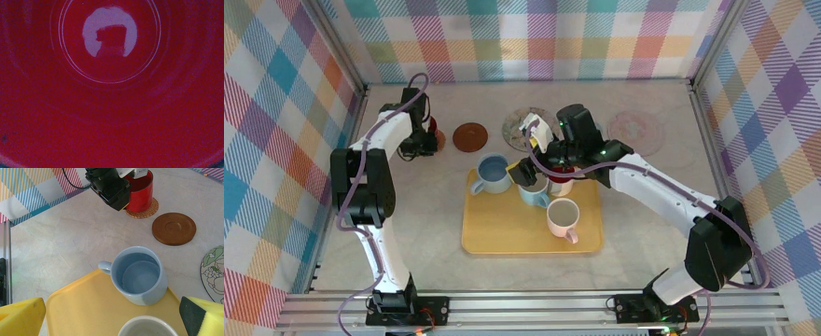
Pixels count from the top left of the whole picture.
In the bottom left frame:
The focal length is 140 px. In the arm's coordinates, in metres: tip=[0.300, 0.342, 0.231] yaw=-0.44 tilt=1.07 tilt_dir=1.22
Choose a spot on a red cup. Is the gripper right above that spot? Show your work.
Red cup: pixel (141, 192)
Spot straight below the gripper: (126, 324)
Offset right in the image ≈ 0.059 m
Offset up in the image ≈ 0.299 m
Image right, in the arm's axes = (cos(yaw), sin(yaw)) = (cos(-0.44), sin(-0.44)) = (0.905, -0.426)
Image up, in the arm's axes = (-sin(yaw), cos(yaw)) = (0.426, 0.905)
Move = offset right · image right + offset up · image up = 0.059 · (0.905, -0.426) + 0.299 · (0.426, 0.905) = (0.181, 0.245) m
New position = tip + move = (0.300, 0.342) + (0.181, 0.245) = (0.481, 0.587) m
Length of the move = √(0.181² + 0.245²) = 0.305 m
Lined up (within 0.02 m)? 0.305 ≥ 0.02, so no
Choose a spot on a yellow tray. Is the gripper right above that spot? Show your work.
Yellow tray: pixel (80, 308)
Spot straight below the gripper: (126, 324)
Offset right in the image ≈ -0.110 m
Offset up in the image ≈ 0.049 m
Image right, in the arm's axes = (cos(yaw), sin(yaw)) = (cos(-0.44), sin(-0.44)) = (0.905, -0.426)
Image up, in the arm's axes = (-sin(yaw), cos(yaw)) = (0.426, 0.905)
Move = offset right · image right + offset up · image up = -0.110 · (0.905, -0.426) + 0.049 · (0.426, 0.905) = (-0.079, 0.091) m
New position = tip + move = (0.300, 0.342) + (-0.079, 0.091) = (0.221, 0.433) m
Length of the move = √((-0.079)² + 0.091²) = 0.121 m
Lined up (within 0.02 m)? 0.121 ≥ 0.02, so no
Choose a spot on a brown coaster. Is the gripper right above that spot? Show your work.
Brown coaster: pixel (174, 228)
Spot straight below the gripper: (126, 324)
Offset right in the image ≈ 0.136 m
Offset up in the image ≈ 0.237 m
Image right, in the arm's axes = (cos(yaw), sin(yaw)) = (cos(-0.44), sin(-0.44)) = (0.905, -0.426)
Image up, in the arm's axes = (-sin(yaw), cos(yaw)) = (0.426, 0.905)
Move = offset right · image right + offset up · image up = 0.136 · (0.905, -0.426) + 0.237 · (0.426, 0.905) = (0.224, 0.157) m
New position = tip + move = (0.300, 0.342) + (0.224, 0.157) = (0.524, 0.499) m
Length of the move = √(0.224² + 0.157²) = 0.274 m
Lined up (within 0.02 m)? 0.274 ≥ 0.02, so no
